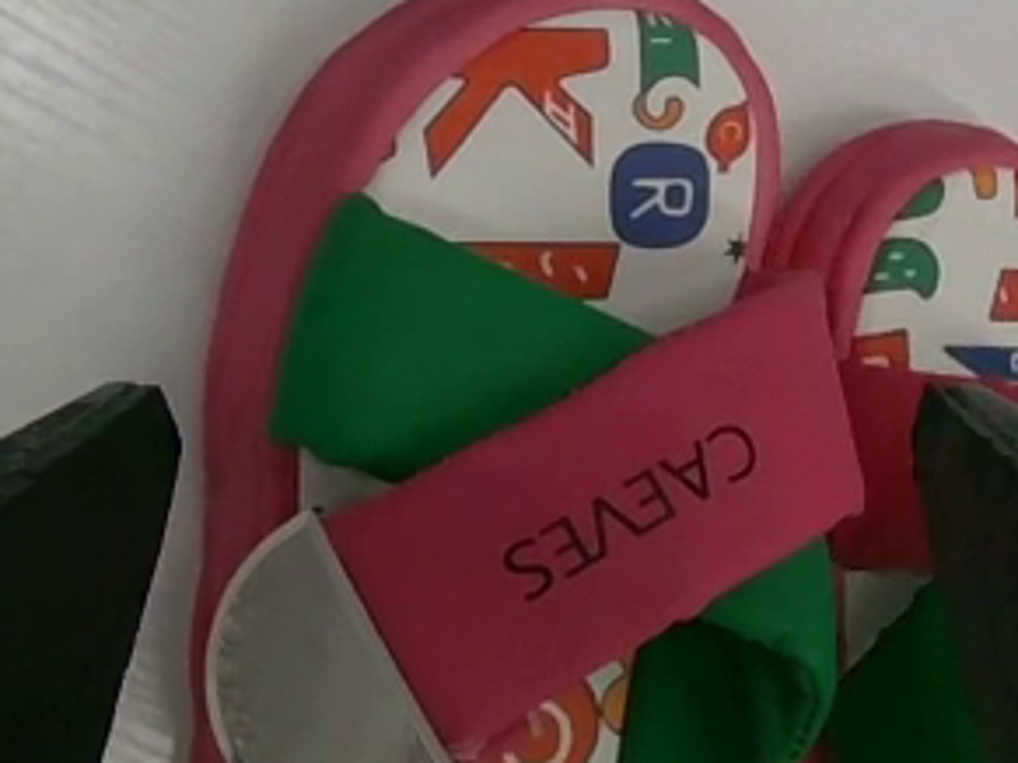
Q: For the pink strap at (596, 523), is its width over 1 in? (Y/N)
A: Y
Q: Between the pink strap at (596, 523) and the flip-flop at (519, 187), what's closest to the camera?
A: The pink strap
Q: What's the real length of the pink strap at (596, 523), longest dimension (inches)?
A: 3.6 in
Q: Give me the direct distance from the flip-flop at (519, 187) to the pink strap at (596, 523). Use inches.
A: 2.7 in
